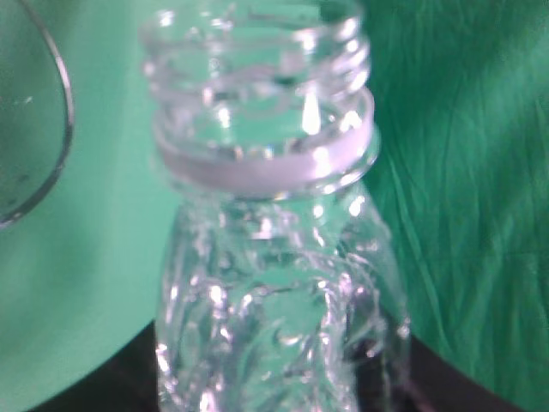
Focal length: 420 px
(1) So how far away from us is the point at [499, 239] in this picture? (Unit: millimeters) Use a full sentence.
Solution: The camera depth at the point at [499, 239] is 391 mm.
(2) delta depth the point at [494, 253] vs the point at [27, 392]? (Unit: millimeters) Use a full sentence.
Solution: The point at [494, 253] is more remote from the camera than the point at [27, 392] by 215 mm.
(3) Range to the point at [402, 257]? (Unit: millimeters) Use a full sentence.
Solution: The depth of the point at [402, 257] is 433 mm.
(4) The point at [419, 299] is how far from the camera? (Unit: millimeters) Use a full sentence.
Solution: Along the camera's viewing axis, the point at [419, 299] is 419 mm out.
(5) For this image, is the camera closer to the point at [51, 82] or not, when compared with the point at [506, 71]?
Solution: Yes
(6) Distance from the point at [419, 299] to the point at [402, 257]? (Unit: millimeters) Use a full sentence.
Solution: The point at [402, 257] and the point at [419, 299] are 44 mm apart.
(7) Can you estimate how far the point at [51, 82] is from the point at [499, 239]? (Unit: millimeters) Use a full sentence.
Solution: Between the point at [499, 239] and the point at [51, 82], the distance is 378 mm.
